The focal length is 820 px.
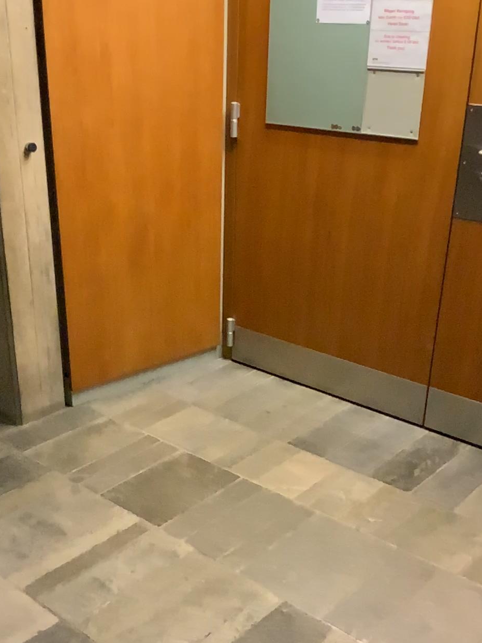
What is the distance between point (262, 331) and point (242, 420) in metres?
0.52

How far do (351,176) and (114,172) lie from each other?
0.85m

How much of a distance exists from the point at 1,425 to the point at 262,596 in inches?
51.9

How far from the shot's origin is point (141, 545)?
2339 mm

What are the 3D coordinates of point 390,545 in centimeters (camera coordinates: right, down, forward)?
(43, 65, 238)

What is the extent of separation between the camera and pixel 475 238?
9.06 feet

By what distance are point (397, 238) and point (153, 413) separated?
3.63ft

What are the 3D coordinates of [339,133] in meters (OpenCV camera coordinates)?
(0.35, -0.66, 2.98)

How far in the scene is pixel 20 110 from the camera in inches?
107

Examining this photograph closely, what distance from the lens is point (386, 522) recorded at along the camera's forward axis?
2.49m

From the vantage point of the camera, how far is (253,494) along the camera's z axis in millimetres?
2611

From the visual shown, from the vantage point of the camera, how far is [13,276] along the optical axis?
287 cm

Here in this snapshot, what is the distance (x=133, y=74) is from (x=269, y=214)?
0.74 metres

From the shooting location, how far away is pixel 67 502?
253 centimetres

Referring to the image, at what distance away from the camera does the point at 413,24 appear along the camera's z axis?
271 centimetres

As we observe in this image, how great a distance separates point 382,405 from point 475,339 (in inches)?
19.3

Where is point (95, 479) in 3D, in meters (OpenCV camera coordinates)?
(-0.48, 0.52, 2.66)

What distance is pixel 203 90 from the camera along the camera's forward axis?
3201 mm
